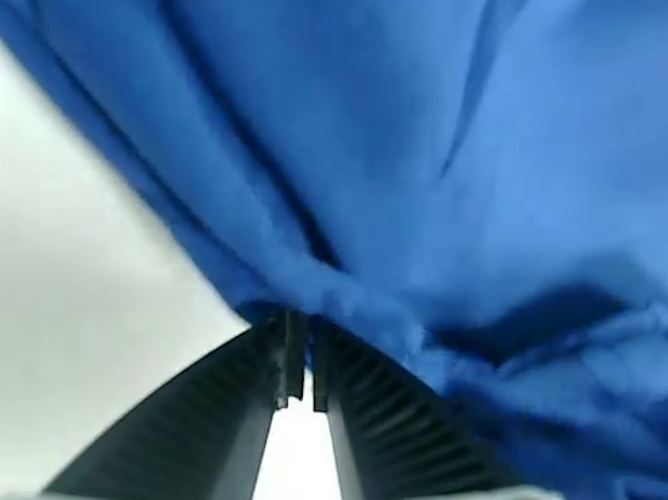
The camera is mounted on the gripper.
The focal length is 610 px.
1. Point [215, 416] further away than point [25, 158]?
No
2. From this vantage point, how far off is point [130, 45]?
Looks like 12.2 cm.
3. From where the camera stands, is point [139, 297] or point [380, 357] closer?
Pretty sure it's point [380, 357].
4. Point [4, 177] — depth?
That's 13.0 cm.
